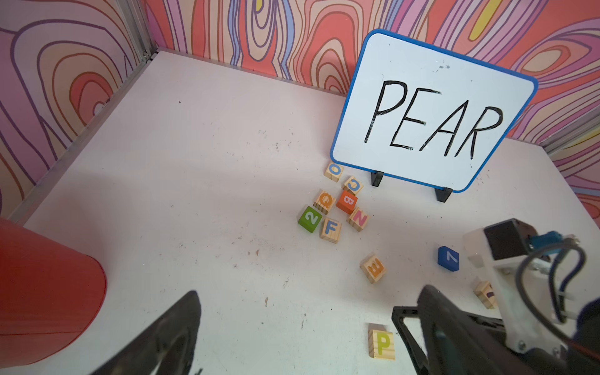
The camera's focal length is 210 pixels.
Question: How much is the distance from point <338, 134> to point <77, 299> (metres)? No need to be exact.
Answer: 0.40 m

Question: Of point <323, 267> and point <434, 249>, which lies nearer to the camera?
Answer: point <323, 267>

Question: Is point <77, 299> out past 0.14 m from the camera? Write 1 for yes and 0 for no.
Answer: 1

